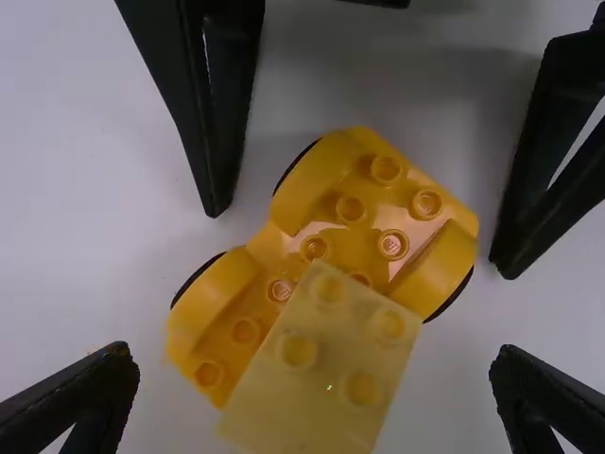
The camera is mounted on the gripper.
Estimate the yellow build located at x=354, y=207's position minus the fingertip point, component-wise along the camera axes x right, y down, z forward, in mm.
[13, -41, 17]
